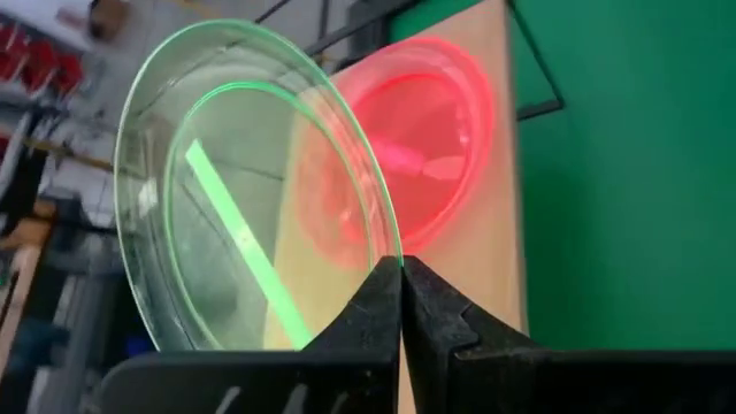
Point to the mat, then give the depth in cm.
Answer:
(622, 173), 28.3 cm

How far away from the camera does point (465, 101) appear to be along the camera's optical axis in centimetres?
20.7

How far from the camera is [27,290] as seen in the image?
219.0 cm

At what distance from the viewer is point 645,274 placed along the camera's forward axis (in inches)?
10.25

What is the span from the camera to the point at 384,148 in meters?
0.235

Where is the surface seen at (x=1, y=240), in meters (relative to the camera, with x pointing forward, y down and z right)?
(2.189, 0.177, -2.192)

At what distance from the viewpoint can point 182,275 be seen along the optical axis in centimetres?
16.4

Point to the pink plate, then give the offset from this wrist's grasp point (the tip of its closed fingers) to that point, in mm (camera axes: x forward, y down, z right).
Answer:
(420,137), offset (112, -63, 19)

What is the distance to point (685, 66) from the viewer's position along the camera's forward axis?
0.272 meters

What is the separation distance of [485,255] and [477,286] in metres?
0.016

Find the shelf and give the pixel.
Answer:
(489, 173)

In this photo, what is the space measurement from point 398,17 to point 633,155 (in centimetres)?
34.1

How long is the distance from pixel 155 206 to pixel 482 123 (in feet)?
0.547

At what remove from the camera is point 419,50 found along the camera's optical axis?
0.740ft

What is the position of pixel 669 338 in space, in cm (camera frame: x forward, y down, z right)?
(24.4, 8.5, 19.8)

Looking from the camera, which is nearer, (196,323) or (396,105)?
(196,323)

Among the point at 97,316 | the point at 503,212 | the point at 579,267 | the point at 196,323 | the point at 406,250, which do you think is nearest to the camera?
the point at 196,323

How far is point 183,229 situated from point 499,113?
0.167 meters

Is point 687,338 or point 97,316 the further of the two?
point 97,316

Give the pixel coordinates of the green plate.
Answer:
(230, 197)

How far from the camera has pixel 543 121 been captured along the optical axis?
33.3 cm
